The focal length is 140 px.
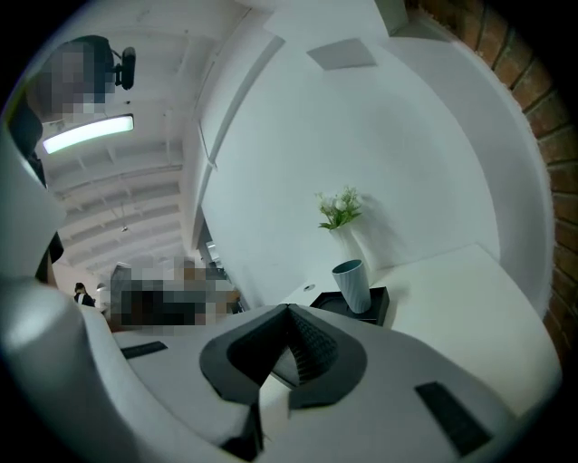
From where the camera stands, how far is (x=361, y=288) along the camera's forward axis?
280mm

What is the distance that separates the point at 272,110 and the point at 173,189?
3.797m

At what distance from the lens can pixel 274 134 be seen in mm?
673

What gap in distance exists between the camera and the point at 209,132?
1115 mm

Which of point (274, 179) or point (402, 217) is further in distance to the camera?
point (274, 179)

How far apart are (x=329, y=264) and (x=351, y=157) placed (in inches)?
19.16

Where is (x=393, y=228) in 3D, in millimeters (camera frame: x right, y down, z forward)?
(375, -11, 422)

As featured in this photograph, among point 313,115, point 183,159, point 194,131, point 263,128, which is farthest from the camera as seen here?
point 183,159

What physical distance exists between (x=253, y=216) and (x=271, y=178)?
1.135ft

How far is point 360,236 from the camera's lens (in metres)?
0.517

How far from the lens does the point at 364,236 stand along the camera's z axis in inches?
19.84

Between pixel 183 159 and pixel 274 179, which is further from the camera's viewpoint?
pixel 183 159

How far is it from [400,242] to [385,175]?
244 mm

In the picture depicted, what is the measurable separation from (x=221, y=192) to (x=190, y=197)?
4.780 feet

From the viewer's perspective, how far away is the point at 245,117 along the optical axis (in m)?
0.791

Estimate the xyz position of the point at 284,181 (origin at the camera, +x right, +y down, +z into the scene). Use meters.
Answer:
(-0.022, -0.269, 0.713)

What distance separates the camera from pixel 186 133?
5.724ft

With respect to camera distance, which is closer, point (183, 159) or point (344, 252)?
point (344, 252)

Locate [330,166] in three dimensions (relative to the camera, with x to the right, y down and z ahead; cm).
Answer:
(17.1, -27.1, 52.5)

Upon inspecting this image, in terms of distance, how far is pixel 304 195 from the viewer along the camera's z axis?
0.648 meters

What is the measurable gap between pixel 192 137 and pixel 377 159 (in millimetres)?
2344

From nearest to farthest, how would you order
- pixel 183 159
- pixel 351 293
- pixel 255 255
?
pixel 351 293
pixel 255 255
pixel 183 159

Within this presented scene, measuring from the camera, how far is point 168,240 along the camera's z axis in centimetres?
368.1
